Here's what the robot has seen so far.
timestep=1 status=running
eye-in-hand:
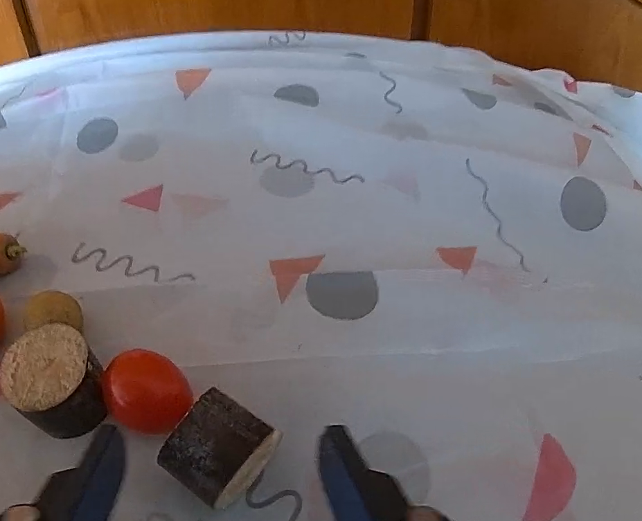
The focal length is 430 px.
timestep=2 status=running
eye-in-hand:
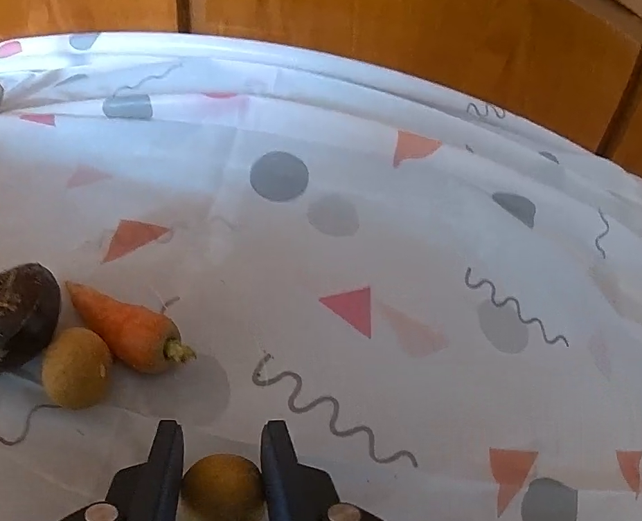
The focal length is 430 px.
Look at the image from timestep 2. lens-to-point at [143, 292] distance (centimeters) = 16.1
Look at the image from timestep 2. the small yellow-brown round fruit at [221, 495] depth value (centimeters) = 9.7
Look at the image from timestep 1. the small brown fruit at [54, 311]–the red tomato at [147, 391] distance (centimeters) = 5.4
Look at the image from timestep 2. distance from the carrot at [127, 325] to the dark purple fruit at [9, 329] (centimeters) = 4.0
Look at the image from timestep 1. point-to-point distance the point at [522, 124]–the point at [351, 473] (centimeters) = 29.2
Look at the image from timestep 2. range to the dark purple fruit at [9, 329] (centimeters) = 10.3
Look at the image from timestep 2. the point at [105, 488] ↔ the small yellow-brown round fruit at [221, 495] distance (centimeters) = 4.1
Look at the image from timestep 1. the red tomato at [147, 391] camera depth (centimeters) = 11.7
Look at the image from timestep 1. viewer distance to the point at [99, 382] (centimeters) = 12.2
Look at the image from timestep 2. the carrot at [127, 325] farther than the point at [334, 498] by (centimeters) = 4.8
